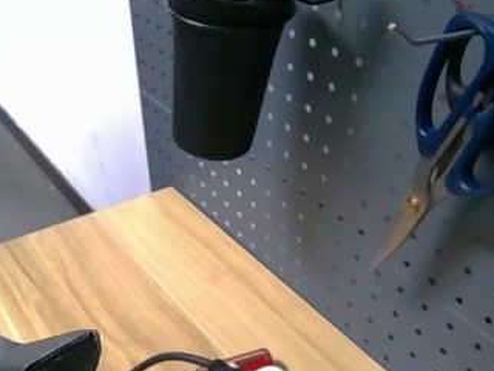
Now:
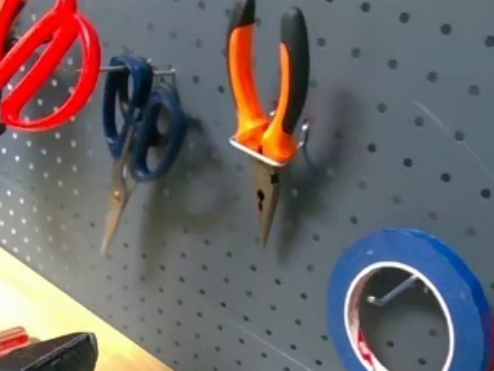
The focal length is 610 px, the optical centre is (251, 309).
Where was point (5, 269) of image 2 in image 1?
[243, 270]
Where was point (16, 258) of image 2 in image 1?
[252, 256]
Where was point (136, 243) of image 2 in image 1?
[423, 264]
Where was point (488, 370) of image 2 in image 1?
out of view
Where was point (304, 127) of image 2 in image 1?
out of view
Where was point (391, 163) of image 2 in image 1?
out of view
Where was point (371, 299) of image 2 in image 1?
out of view
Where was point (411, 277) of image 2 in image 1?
out of view
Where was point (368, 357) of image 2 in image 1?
out of view
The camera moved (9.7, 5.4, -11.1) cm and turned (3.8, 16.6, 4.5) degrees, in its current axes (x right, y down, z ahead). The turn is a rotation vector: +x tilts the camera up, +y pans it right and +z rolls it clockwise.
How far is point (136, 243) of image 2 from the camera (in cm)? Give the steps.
In image 1: (423, 264)
Lens distortion: small
Corrected for the turn = (423, 264) rotated by (-3.8, -16.6, -4.5) degrees = (239, 300)
Disparity in x = 239 - 136 = 103 px
Pixels from centre = 239 - 251 = -12 px
Depth = (focal length * move right - pixels from centre * move ahead) / disparity = (610 * 9.7 - (-12) * (-11.1)) / 103 = (5917 - 133.2) / 103 = 5783.8 / 103 = 56.2 cm
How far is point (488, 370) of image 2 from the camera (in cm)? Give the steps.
In image 1: out of view, so can't triangulate
Estimated depth ≈ 33.7 cm
